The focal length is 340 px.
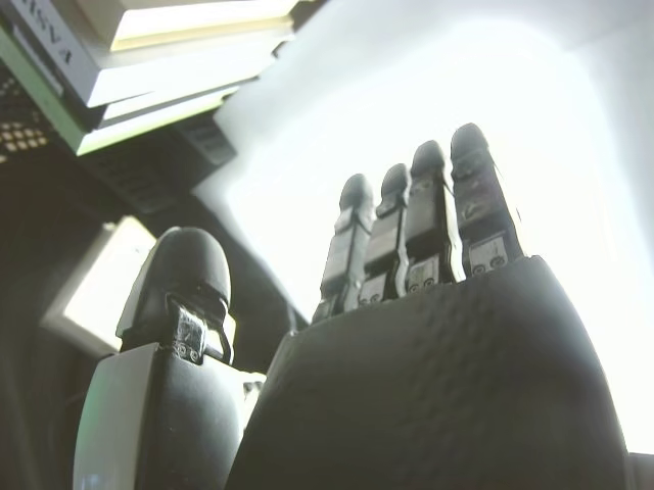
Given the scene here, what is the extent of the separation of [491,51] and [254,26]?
0.718 feet

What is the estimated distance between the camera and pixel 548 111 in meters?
0.328

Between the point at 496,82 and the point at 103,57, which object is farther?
the point at 496,82

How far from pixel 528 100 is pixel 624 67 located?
0.253 feet

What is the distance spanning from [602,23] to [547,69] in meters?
0.050

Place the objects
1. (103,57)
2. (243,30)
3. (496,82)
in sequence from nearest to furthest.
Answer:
(103,57), (243,30), (496,82)

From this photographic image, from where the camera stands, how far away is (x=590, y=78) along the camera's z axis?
0.975ft

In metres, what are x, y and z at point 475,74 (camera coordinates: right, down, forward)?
(0.127, -0.188, 0.338)

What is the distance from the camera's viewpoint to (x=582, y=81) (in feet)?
0.988

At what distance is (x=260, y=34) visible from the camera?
9.91 inches

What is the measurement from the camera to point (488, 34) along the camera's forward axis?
0.312 meters

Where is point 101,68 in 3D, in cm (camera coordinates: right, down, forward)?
(-13.0, -10.0, 17.3)

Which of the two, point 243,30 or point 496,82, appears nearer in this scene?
point 243,30

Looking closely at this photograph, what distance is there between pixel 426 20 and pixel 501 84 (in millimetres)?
96

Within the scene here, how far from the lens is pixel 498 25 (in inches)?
11.98

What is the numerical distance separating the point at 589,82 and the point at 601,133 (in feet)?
0.166

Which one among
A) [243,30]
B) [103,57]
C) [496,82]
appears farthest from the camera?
[496,82]

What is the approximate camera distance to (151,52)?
192 millimetres

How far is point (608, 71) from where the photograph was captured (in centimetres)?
28.8

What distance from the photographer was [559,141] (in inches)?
13.34

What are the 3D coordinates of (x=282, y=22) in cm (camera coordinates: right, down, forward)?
(-5.4, -19.1, 26.9)
